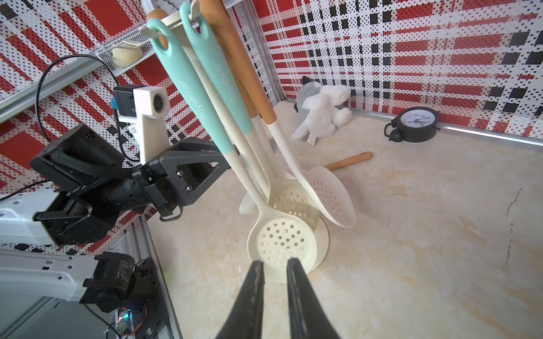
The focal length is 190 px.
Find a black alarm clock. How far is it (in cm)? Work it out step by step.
Pixel: (415, 123)
Edges: (412, 107), (412, 142)
Span in pixels = 142 - 107 = 35 px
Real span ≈ 9.2 cm
Distance from the camera = focal length * real span / span in pixels = 190 * 9.2 / 35 = 49.9 cm
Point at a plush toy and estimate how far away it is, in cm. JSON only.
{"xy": [321, 117], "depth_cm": 56.4}
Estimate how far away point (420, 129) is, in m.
0.46
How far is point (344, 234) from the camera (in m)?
0.40
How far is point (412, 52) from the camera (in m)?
0.47
